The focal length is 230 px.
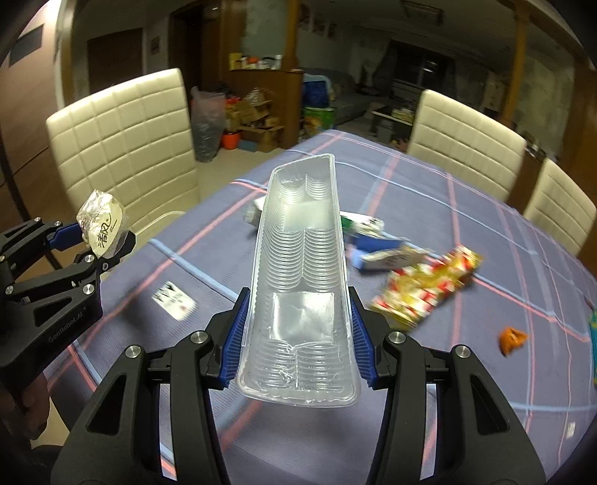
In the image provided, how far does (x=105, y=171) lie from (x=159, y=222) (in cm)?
20.1

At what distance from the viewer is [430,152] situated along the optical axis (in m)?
0.593

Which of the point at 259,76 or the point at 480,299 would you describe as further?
the point at 259,76

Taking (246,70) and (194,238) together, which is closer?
(194,238)

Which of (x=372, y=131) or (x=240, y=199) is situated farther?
(x=372, y=131)

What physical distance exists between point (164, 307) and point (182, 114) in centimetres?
53.8

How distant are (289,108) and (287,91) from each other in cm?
17.8

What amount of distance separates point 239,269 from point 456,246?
30.2 centimetres

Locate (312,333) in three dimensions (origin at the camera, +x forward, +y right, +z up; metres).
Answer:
(0.112, 0.007, -0.049)

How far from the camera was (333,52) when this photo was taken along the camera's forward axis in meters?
3.544

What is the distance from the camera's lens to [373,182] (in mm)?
385

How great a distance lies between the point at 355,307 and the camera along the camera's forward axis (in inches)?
3.93

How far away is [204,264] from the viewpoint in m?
0.228

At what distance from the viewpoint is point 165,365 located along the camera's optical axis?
0.063m

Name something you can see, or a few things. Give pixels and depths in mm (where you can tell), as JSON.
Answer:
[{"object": "printed card", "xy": [173, 300], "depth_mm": 191}, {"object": "plaid tablecloth", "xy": [428, 186], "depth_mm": 409}, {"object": "small orange scrap", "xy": [513, 337]}, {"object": "long clear plastic tray", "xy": [302, 269]}]

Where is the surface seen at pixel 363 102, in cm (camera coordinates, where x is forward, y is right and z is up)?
(374.8, 126.3, 262.2)

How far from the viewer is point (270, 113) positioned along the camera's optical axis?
6.975 feet

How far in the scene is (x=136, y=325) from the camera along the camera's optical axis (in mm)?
165
